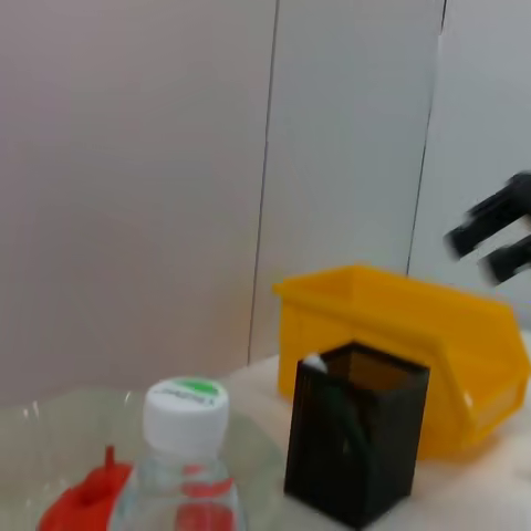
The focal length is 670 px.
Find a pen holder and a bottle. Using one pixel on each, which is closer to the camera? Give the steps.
Pen holder: pixel (360, 397), depth: about 45.1 cm
Bottle: pixel (180, 489), depth: about 25.3 cm
Comparison: 25.3 < 45.1
Closer to the camera: bottle
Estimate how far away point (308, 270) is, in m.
0.798
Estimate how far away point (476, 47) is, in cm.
97.9
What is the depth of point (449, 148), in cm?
101.7
